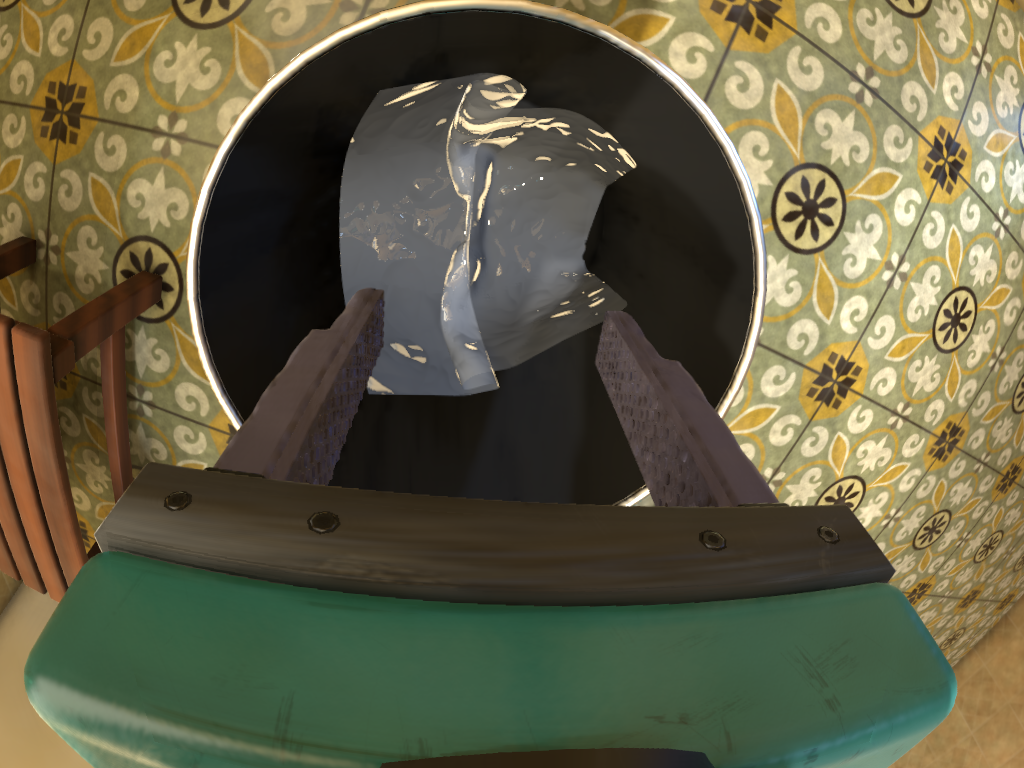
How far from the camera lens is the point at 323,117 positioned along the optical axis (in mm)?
239

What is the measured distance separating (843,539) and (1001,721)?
1.794m

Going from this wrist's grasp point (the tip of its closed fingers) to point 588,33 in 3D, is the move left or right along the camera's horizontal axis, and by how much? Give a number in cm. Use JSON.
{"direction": "right", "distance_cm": 3.6}

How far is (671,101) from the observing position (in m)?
0.187

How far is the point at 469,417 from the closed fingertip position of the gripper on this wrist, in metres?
0.171

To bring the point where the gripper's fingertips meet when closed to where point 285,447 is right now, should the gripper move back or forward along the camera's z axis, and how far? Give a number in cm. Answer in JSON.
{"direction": "back", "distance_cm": 10.5}

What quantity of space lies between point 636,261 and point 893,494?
2.022 ft

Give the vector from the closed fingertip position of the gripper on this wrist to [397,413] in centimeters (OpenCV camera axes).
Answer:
(-6.9, 4.2, 14.2)

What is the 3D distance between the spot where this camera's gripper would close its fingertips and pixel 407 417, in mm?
163

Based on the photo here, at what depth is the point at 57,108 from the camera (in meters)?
0.344

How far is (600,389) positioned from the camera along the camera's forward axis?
1.133ft

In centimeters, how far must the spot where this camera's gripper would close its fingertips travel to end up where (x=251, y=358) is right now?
13.5

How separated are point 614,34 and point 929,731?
0.212 meters

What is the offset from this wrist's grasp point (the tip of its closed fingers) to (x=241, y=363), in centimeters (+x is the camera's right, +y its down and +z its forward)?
(-12.8, 1.2, 3.3)

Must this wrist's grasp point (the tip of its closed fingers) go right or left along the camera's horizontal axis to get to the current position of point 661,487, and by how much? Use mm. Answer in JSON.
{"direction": "right", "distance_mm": 46}

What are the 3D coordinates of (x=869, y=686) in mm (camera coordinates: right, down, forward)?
(46, 39, 50)

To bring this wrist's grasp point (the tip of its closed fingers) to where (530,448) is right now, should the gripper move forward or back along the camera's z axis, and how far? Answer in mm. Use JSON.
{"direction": "forward", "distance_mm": 127}

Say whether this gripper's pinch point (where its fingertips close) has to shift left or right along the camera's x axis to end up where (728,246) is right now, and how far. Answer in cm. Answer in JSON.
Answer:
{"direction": "right", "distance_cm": 10.9}

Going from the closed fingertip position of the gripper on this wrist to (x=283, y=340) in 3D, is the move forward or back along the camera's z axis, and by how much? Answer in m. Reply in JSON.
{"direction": "forward", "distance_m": 0.080}

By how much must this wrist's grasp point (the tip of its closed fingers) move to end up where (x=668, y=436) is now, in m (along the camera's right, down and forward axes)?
(0.048, 0.036, -0.074)
